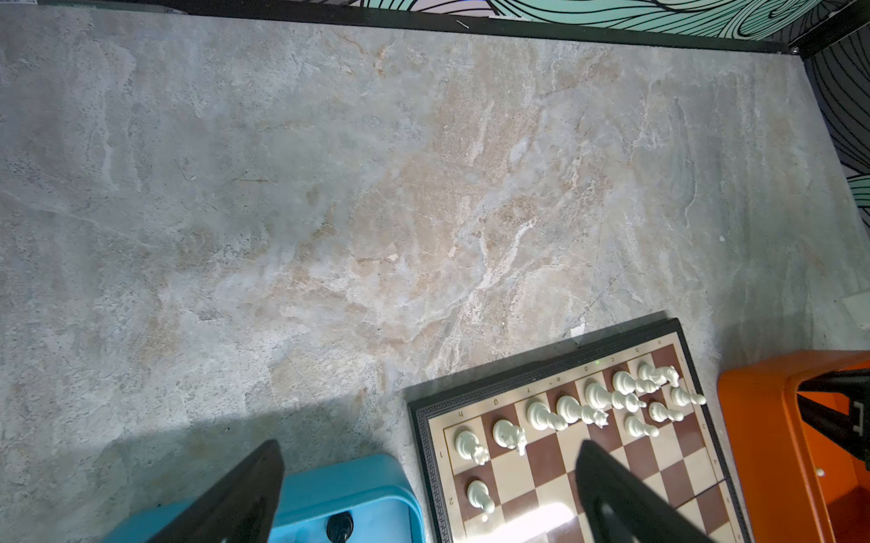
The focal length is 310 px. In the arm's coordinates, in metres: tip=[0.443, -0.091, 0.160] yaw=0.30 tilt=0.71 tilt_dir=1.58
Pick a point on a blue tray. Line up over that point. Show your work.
Blue tray: pixel (364, 487)
Where the gripper would land: (379, 392)
Error right in the picture ≈ -0.013 m
Error up in the picture ≈ -0.044 m
Picture right, in the arm's axes = (cos(yaw), sin(yaw)) = (cos(0.30), sin(0.30)) = (0.955, 0.296)
Picture up, in the arm's axes = (-sin(yaw), cos(yaw)) = (-0.296, 0.955)
Move = error right × picture right + error up × picture up = -0.013 × (0.955, 0.296) + (-0.044) × (-0.296, 0.955) = (0.001, -0.046) m
Target = tip + move = (0.443, -0.091) + (0.001, -0.046) = (0.444, -0.137) m
Distance to move = √(0.001² + (-0.046)²) = 0.046 m
Lined up to begin with (within 0.02 m)? 0.046 ≥ 0.02, so no
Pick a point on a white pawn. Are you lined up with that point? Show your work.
White pawn: pixel (472, 451)
Where the gripper would land: (379, 392)
Error right in the picture ≈ 0.061 m
Error up in the picture ≈ -0.035 m
Picture right, in the arm's axes = (cos(yaw), sin(yaw)) = (cos(0.30), sin(0.30)) = (0.955, 0.296)
Picture up, in the arm's axes = (-sin(yaw), cos(yaw)) = (-0.296, 0.955)
Move = error right × picture right + error up × picture up = 0.061 × (0.955, 0.296) + (-0.035) × (-0.296, 0.955) = (0.069, -0.015) m
Target = tip + move = (0.443, -0.091) + (0.069, -0.015) = (0.512, -0.106) m
Distance to move = √(0.069² + (-0.015)²) = 0.071 m
Lined up (within 0.02 m)? 0.071 ≥ 0.02, so no
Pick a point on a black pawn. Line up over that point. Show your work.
Black pawn: pixel (340, 525)
Where the gripper would land: (379, 392)
Error right in the picture ≈ -0.025 m
Error up in the picture ≈ -0.077 m
Picture right, in the arm's axes = (cos(yaw), sin(yaw)) = (cos(0.30), sin(0.30)) = (0.955, 0.296)
Picture up, in the arm's axes = (-sin(yaw), cos(yaw)) = (-0.296, 0.955)
Move = error right × picture right + error up × picture up = -0.025 × (0.955, 0.296) + (-0.077) × (-0.296, 0.955) = (-0.001, -0.081) m
Target = tip + move = (0.443, -0.091) + (-0.001, -0.081) = (0.442, -0.172) m
Distance to move = √((-0.001)² + (-0.081)²) = 0.081 m
Lined up to begin with (within 0.02 m)? 0.081 ≥ 0.02, so no
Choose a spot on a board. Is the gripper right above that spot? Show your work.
Board: pixel (678, 460)
Where the gripper would land: (379, 392)
Error right in the picture ≈ 0.274 m
Error up in the picture ≈ -0.066 m
Picture right, in the arm's axes = (cos(yaw), sin(yaw)) = (cos(0.30), sin(0.30)) = (0.955, 0.296)
Picture up, in the arm's axes = (-sin(yaw), cos(yaw)) = (-0.296, 0.955)
Move = error right × picture right + error up × picture up = 0.274 × (0.955, 0.296) + (-0.066) × (-0.296, 0.955) = (0.281, 0.018) m
Target = tip + move = (0.443, -0.091) + (0.281, 0.018) = (0.724, -0.073) m
Distance to move = √(0.281² + 0.018²) = 0.282 m
Lined up (within 0.02 m)? 0.282 ≥ 0.02, so no
